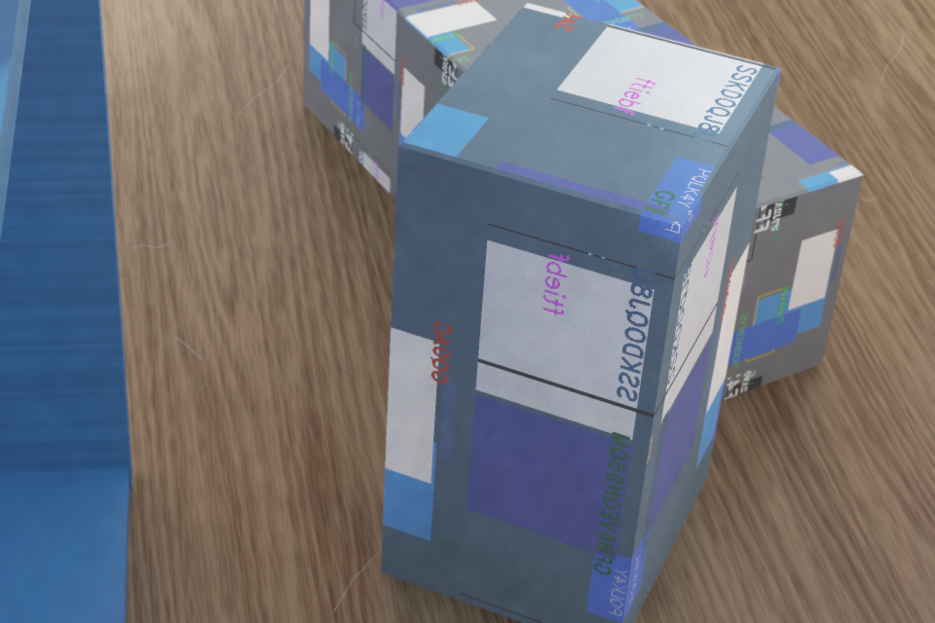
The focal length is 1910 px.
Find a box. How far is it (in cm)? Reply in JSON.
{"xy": [565, 312], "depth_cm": 41.7}
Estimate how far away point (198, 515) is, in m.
0.50
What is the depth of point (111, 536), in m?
0.48
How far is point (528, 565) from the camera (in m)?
0.47
